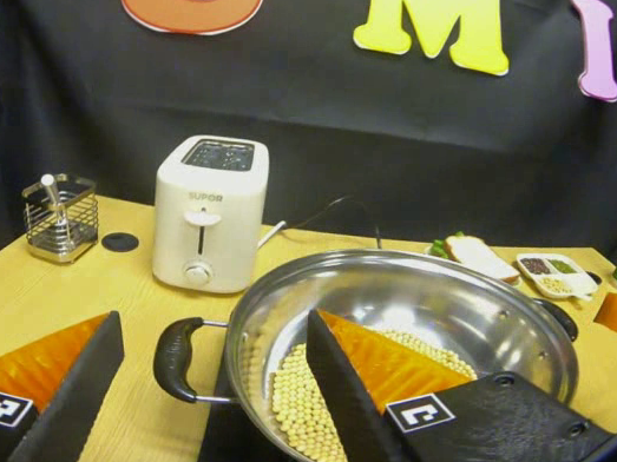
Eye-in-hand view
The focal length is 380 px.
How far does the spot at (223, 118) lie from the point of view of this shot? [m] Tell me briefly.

The camera sees the spot at (223, 118) at a depth of 0.619 m.

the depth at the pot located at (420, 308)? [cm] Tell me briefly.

The distance from the camera to the pot located at (420, 308) is 37.5 cm.

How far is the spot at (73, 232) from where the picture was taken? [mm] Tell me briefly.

The camera is separated from the spot at (73, 232) by 374 mm.

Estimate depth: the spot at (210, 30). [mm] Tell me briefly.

The spot at (210, 30) sits 541 mm from the camera.

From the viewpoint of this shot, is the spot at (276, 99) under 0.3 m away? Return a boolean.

False

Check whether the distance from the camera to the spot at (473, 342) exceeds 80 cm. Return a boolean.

False

